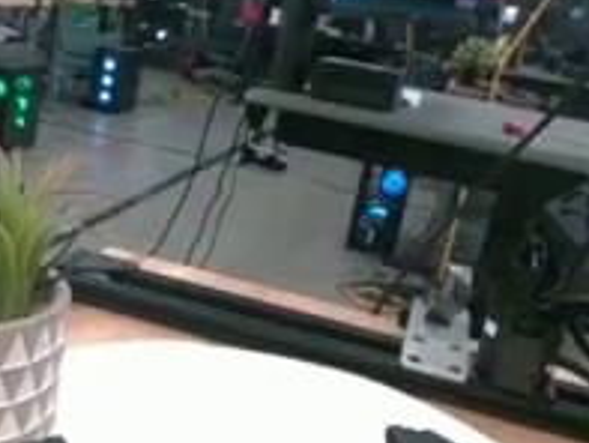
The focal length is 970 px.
Is the spot at <162, 327> at a shallower depth than the spot at <115, 208>?
[1] No
[2] Yes
-> 2
Determine the additional camera distance of the spot at <351, 139> over the spot at <500, 342>.
[1] 14 inches
[2] 33 inches
[3] 22 inches
[4] 50 inches
-> 3
Work out which of the spot at <243, 297> and the spot at <384, 103> is closer to the camera.
[1] the spot at <243, 297>
[2] the spot at <384, 103>
-> 1
For this image, determine the depth of the spot at <37, 288>.
[1] 17 inches
[2] 9 inches
-> 1
